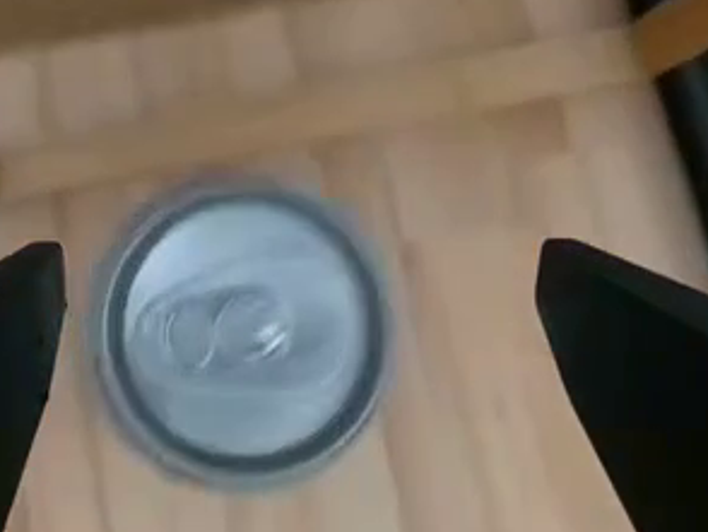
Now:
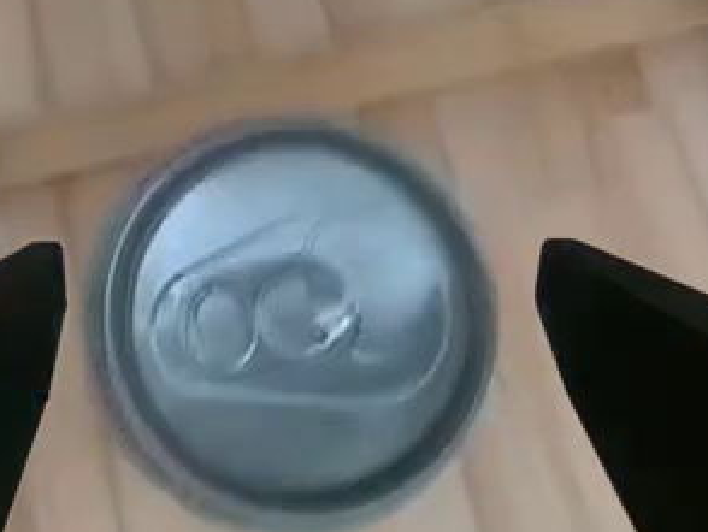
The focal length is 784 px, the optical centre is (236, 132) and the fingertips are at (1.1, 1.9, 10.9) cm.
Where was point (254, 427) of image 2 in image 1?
[211, 410]
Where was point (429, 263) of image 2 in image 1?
[345, 293]
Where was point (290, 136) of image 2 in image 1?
[249, 198]
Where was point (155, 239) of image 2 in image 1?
[142, 268]
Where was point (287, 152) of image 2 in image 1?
[243, 208]
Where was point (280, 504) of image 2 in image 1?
[232, 468]
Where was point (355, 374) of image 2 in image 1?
[286, 373]
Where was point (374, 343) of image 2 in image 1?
[301, 351]
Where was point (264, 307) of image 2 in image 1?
[220, 324]
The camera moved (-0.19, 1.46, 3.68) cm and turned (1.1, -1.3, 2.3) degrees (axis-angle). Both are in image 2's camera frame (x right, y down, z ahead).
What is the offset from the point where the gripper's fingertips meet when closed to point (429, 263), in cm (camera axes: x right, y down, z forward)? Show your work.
Same point in image 1: (345, 293)
Lens distortion: small
Corrected for the turn = (345, 293) rotated by (-1.1, 1.3, -2.3) degrees = (370, 304)
Shift in x = 370 - 429 = -59 px
Pixels from centre = 370 - 236 = 134 px
Depth = (focal length * move right - pixels from centre * move ahead) / shift = (784 * (-0.19) - 134 * 3.68) / (-59) = (-148.96 - 493.12) / (-59) = -642.08 / (-59) = 10.9 cm
Right of the camera = (x - centre x) * depth / focal length = (429 - 236) * 10.9 / 784 = 2.7 cm
Down from the camera = (y - centre y) * depth / focal length = (263 - 132) * 10.9 / 784 = 1.8 cm
From the fingertips = (right, down, depth) - fingertips = (2.7, 1.8, 10.9) - (1.1, 1.9, 10.9) = (1.6, -0.1, 0.0) cm
If I closed now, would that point be between the fingertips? yes
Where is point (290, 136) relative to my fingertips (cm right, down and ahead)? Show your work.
Same point in image 1: (249, 198)
Lens distortion: small
Corrected for the turn = (249, 198) rotated by (-1.1, 1.3, -2.3) degrees = (270, 212)
Shift in y = 212 - 136 = 76 px
Pixels from centre = 212 - 132 = 80 px
Depth = (focal length * move down - pixels from centre * move ahead) / shift = (784 * 1.46 - 80 * 3.68) / 76 = (1144.64 - 294.4) / 76 = 850.24 / 76 = 11.2 cm
Right of the camera = (x - centre x) * depth / focal length = (290 - 236) * 11.2 / 784 = 0.8 cm
Down from the camera = (y - centre y) * depth / focal length = (136 - 132) * 11.2 / 784 = 0.1 cm
From the fingertips = (right, down, depth) - fingertips = (0.8, 0.1, 11.2) - (1.1, 1.9, 10.9) = (-0.3, -1.8, 0.3) cm
If I closed now, would that point be between the fingertips? maybe
